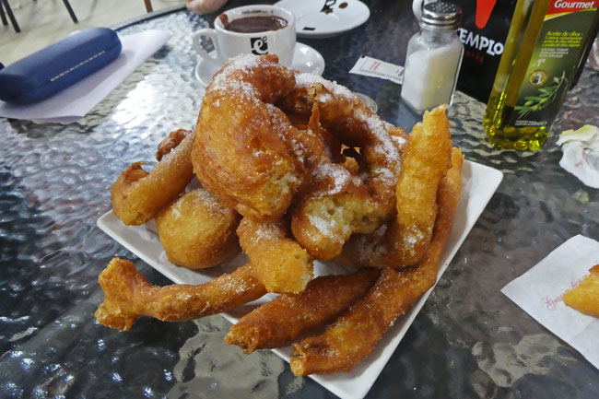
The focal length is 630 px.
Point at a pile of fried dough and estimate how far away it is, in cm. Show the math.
Position in the image: (292, 215)
Edges: (101, 273), (458, 195)
Size in pixels = √((458 - 101)² + (273 - 195)²) = 365 px
True size ≈ 23.3 cm
Distance from the camera = focal length · true size / size in pixels = 630 · 23.3 / 365 = 40.2 cm
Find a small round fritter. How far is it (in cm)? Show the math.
Position in the image: (198, 230)
Edges: (158, 215), (240, 248)
Size in pixels = √((240 - 158)² + (248 - 215)²) = 88 px
True size ≈ 6.0 cm
Distance from the camera = focal length · true size / size in pixels = 630 · 6.0 / 88 = 43.0 cm
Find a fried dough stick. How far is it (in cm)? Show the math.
Position in the image: (381, 297)
Edges: (306, 374), (463, 158)
Size in pixels = √((463 - 306)² + (374 - 158)²) = 267 px
True size ≈ 16.4 cm
Distance from the camera = focal length · true size / size in pixels = 630 · 16.4 / 267 = 38.7 cm
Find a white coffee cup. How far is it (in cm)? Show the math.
Position in the image: (249, 40)
Edges: (193, 41), (295, 32)
Size in pixels = √((295 - 193)² + (41 - 32)²) = 102 px
True size ≈ 9.9 cm
Distance from the camera = focal length · true size / size in pixels = 630 · 9.9 / 102 = 61.1 cm
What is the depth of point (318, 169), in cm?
39.9
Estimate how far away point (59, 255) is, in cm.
48.8
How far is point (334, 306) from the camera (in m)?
0.40
